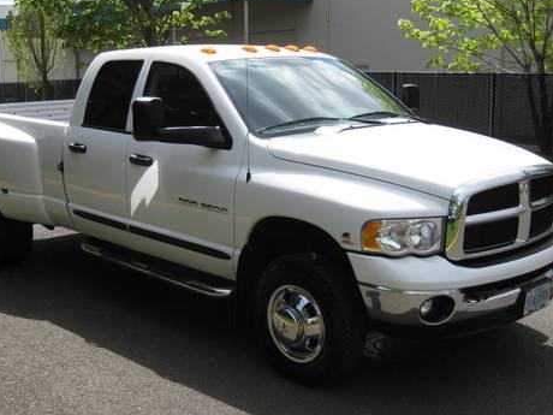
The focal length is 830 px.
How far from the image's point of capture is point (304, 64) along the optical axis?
235 inches

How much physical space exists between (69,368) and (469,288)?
2.53 m

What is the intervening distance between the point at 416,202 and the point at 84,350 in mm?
2526

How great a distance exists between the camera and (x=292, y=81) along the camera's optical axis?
5.67 m

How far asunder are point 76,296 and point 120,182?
4.40 ft

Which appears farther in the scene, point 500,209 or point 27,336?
point 27,336

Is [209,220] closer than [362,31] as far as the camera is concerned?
Yes

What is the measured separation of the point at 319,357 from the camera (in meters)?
4.70

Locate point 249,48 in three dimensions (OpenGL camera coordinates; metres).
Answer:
(-0.20, 1.15, -6.04)

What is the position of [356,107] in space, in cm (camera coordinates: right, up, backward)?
(55, 68, -573)

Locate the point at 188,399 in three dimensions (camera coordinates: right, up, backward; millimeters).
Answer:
(-501, -1092, -4694)

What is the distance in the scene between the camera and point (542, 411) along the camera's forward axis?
4.49 meters

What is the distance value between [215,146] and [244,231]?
0.59m

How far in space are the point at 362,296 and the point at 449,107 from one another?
1521 centimetres

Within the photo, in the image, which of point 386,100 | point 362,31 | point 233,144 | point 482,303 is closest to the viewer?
point 482,303

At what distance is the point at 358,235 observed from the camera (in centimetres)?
437

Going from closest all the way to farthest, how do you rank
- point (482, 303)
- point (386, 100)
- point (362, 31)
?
point (482, 303), point (386, 100), point (362, 31)

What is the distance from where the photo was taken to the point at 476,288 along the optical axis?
173 inches

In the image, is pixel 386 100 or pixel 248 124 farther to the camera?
pixel 386 100

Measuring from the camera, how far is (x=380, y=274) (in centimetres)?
430

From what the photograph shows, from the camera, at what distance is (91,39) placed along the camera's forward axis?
71.0 feet

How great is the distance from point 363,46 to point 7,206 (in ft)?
63.2

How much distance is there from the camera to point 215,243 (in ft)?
17.3
